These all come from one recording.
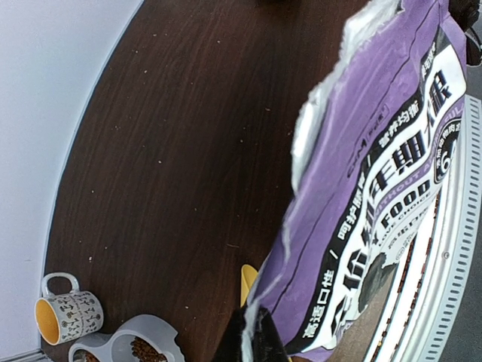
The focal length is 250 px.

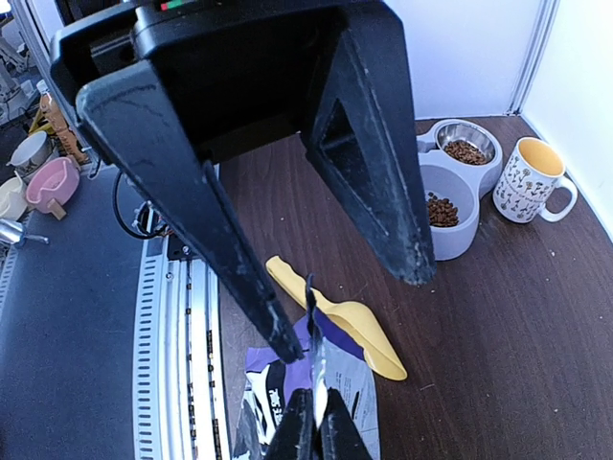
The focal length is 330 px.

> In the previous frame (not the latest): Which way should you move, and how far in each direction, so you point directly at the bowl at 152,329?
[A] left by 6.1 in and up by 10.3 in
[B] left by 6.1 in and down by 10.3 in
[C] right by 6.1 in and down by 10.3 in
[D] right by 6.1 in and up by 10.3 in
[B] left by 6.1 in and down by 10.3 in
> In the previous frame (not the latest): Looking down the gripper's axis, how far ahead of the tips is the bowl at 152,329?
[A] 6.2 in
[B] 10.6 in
[A] 6.2 in
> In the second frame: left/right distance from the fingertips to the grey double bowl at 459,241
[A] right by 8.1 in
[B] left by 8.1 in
[A] right by 8.1 in
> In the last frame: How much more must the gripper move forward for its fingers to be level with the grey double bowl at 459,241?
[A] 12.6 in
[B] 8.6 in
[A] 12.6 in
